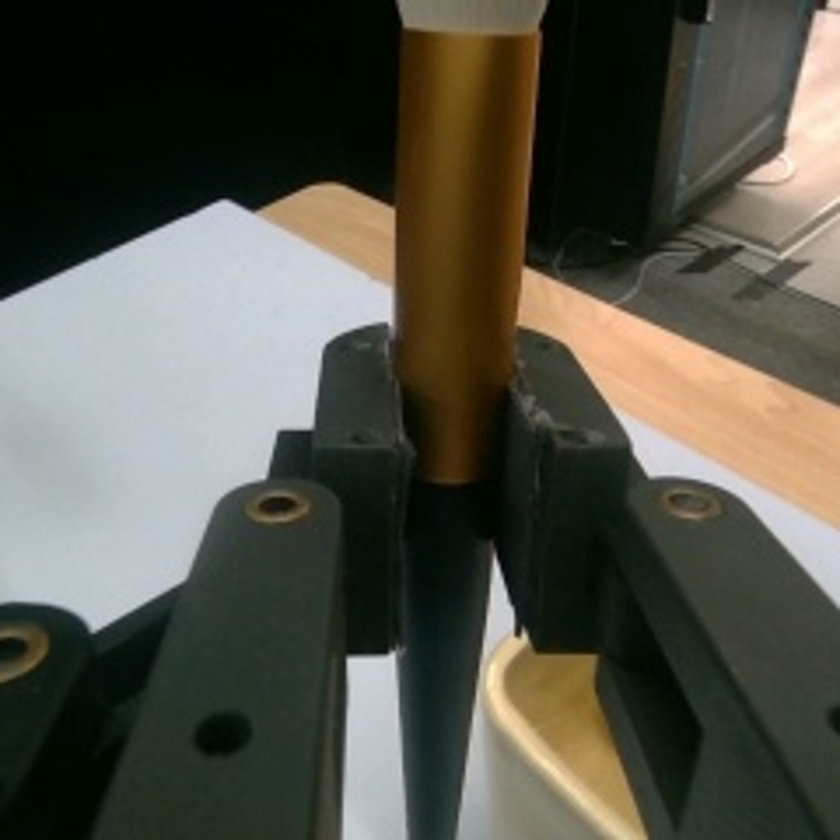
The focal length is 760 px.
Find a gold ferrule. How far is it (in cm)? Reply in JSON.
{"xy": [467, 75], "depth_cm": 7.9}
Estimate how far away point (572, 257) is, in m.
1.723
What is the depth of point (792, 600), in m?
0.061
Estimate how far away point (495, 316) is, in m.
0.092
